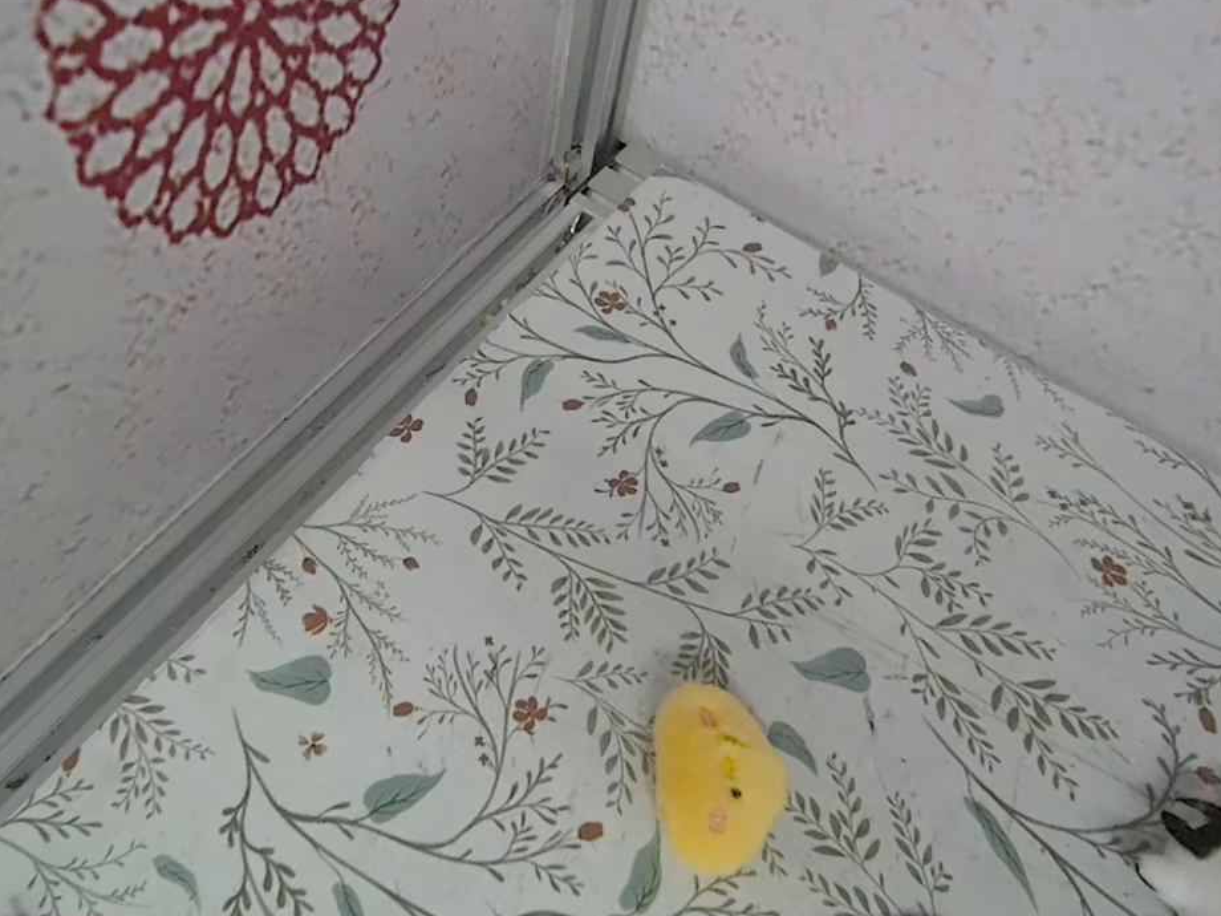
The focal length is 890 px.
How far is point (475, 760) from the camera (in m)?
0.35
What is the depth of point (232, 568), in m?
0.41
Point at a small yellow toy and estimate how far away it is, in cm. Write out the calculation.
Pixel: (722, 777)
Opposite edges: (655, 782), (785, 777)
Size in the image = √((785 − 655)² + (782 − 777)²) = 130 px
Real size ≈ 4.7 cm
Distance = focal length × real size / size in the image = 890 × 4.7 / 130 = 32.2 cm
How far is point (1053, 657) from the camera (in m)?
0.38
